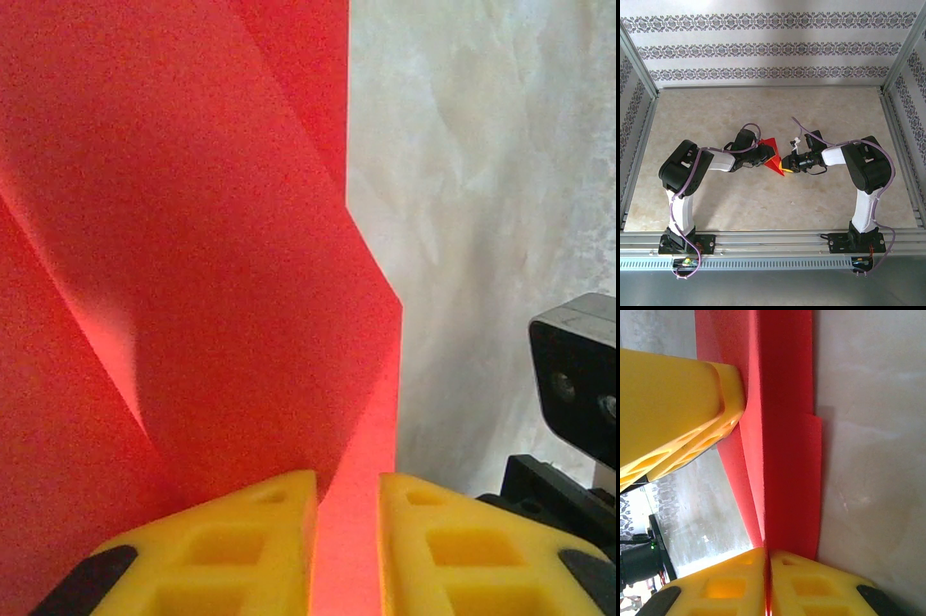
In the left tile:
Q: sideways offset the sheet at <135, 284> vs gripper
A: Probably 2.9 centimeters to the left.
